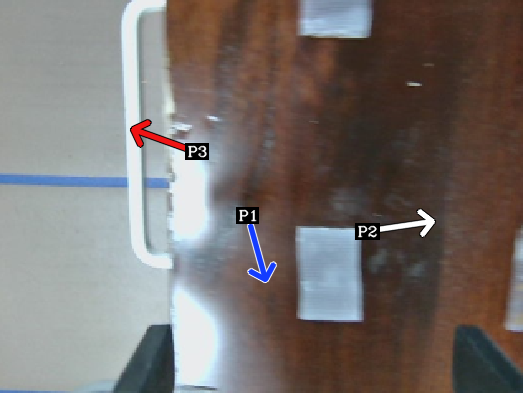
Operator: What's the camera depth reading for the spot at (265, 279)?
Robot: 24.9 cm
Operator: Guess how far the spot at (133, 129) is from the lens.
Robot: 44.9 cm
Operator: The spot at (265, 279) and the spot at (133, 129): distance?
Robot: 26.0 cm
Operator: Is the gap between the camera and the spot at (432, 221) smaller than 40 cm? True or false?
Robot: true
